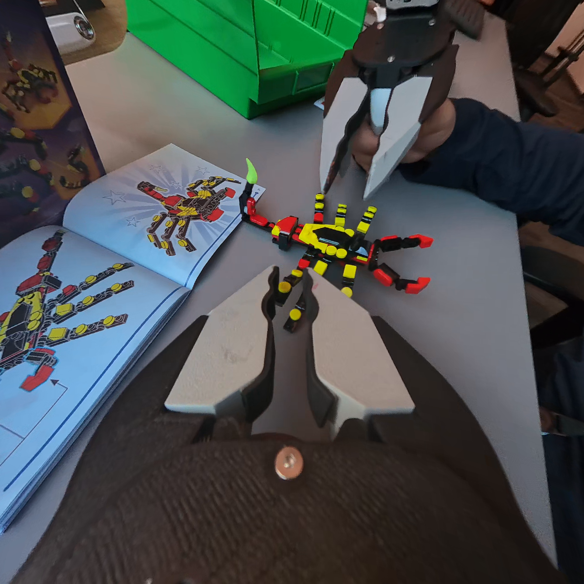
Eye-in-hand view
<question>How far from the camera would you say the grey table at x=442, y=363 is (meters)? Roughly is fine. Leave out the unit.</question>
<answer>0.19</answer>
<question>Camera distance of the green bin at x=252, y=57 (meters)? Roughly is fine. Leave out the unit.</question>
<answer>0.23</answer>
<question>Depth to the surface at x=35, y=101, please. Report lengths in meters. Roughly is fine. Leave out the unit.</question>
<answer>0.13</answer>
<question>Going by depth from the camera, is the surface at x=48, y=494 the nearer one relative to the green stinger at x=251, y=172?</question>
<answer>yes</answer>
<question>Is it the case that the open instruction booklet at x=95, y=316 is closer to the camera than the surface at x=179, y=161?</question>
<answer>yes</answer>
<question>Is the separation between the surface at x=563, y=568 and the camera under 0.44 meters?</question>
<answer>yes</answer>
